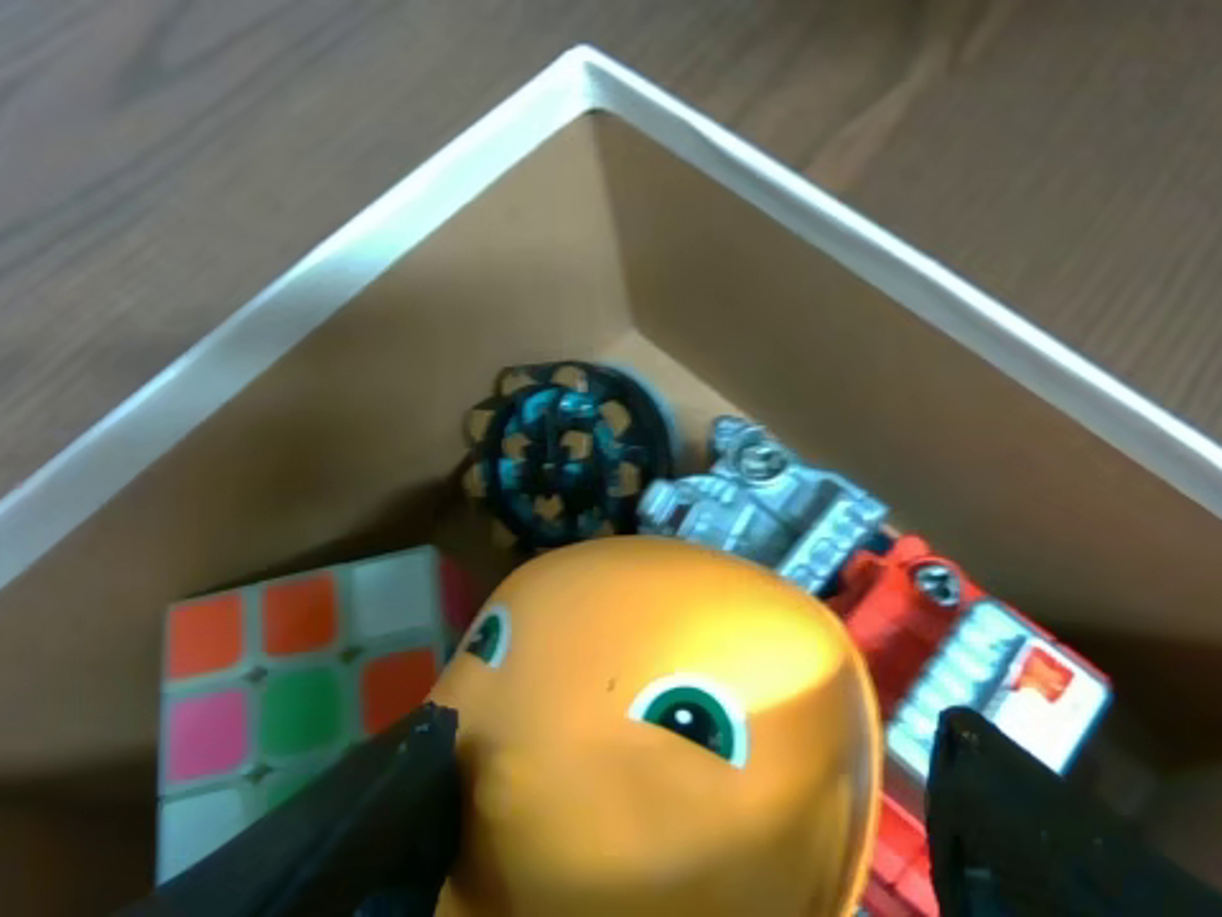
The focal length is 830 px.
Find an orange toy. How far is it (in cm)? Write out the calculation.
Position in the image: (655, 686)
Opposite edges: (459, 727), (879, 727)
Size in pixels = 879 − 459 = 420 px
Actual size ≈ 4.9 cm
Distance = focal length × actual size ÷ size in pixels = 830 × 4.9 ÷ 420 = 9.7 cm
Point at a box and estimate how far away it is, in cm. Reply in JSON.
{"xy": [604, 238], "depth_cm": 21.1}
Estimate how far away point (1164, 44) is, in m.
0.29
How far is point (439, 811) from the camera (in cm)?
8.9
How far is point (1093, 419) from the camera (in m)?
0.14
